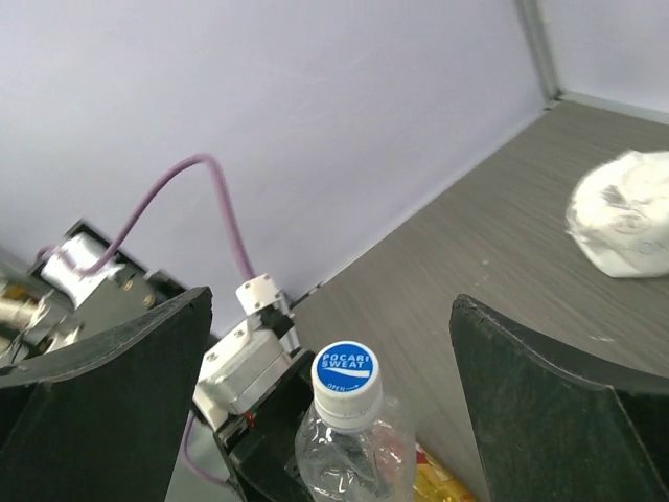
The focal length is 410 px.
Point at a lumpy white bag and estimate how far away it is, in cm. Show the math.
Position in the image: (619, 204)
Opposite edges: (617, 158), (617, 276)
Span in the image = 276 - 158 = 118 px
Physical span ≈ 14.8 cm
Depth = focal length * physical span / span in the image = 410 * 14.8 / 118 = 51.4 cm
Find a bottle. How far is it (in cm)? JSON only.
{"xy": [356, 436], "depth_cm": 18.4}
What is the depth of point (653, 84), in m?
0.645
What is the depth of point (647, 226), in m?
0.445
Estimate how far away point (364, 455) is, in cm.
18.8
